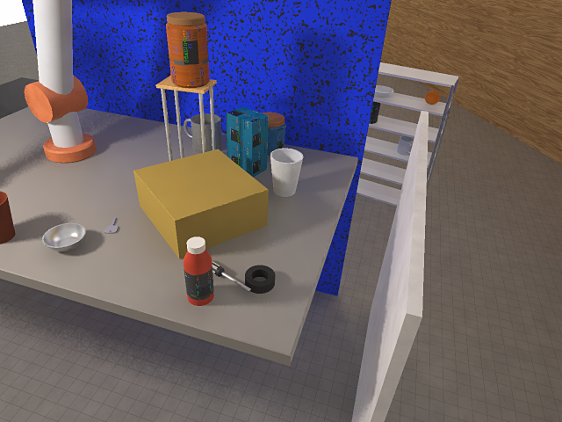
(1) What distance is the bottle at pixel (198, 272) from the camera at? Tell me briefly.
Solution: That's 687 mm.
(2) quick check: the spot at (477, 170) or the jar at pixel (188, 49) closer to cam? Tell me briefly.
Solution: The jar at pixel (188, 49) sits closer.
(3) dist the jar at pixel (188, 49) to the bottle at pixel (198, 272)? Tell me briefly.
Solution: Close to 499 mm.
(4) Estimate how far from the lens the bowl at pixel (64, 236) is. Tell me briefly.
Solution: Roughly 860 mm from the viewpoint.
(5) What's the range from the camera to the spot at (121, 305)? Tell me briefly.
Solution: The camera is 726 mm from the spot at (121, 305).
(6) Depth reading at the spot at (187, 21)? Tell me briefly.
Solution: Looks like 858 mm.
